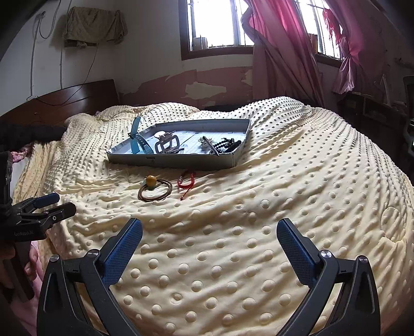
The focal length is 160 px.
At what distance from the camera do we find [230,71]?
3.693ft

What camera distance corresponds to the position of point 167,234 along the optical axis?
0.502ft

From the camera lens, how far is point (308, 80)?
0.86m

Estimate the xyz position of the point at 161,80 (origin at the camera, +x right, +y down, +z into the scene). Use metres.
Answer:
(-0.459, -0.916, 1.313)

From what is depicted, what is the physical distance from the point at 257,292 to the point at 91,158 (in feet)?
1.52

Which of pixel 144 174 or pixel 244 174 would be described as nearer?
pixel 244 174

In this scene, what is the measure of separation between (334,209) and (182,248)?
0.17 m

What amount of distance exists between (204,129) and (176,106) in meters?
0.39

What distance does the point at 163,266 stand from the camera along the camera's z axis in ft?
0.42

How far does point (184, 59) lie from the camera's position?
3.783 feet

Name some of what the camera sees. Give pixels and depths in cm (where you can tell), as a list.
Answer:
- bed (284, 207): 15.8 cm
- dark wooden headboard (64, 101)
- wall (154, 51): 115.6 cm

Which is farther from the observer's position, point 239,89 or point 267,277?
point 239,89

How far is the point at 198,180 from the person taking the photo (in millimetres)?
232

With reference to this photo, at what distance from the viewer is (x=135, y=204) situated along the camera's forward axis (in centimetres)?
19.4

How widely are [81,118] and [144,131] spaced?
2.186 feet

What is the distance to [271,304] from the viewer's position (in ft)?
0.28

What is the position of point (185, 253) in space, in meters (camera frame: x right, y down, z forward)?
(-0.021, 0.075, 0.138)

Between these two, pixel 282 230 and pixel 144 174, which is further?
pixel 144 174
